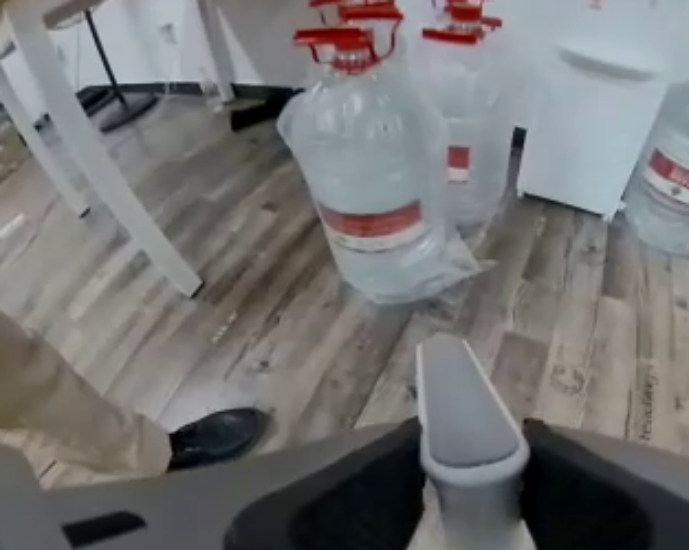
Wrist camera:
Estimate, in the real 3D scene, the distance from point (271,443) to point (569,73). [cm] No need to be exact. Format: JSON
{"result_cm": 97}

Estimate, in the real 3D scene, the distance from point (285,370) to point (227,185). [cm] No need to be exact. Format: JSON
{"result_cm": 72}

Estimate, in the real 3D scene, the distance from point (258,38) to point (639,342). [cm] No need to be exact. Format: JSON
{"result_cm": 175}

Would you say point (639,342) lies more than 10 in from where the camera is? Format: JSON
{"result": true}

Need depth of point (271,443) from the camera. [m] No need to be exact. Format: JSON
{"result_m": 0.61}

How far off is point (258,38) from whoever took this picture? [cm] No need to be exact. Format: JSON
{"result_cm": 132}

